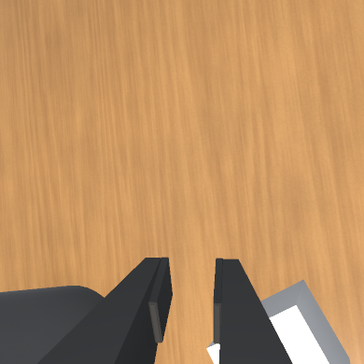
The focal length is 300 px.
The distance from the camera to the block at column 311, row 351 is 8.1 centimetres.
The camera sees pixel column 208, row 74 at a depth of 14.0 centimetres.
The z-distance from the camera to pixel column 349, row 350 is 10.4 centimetres.
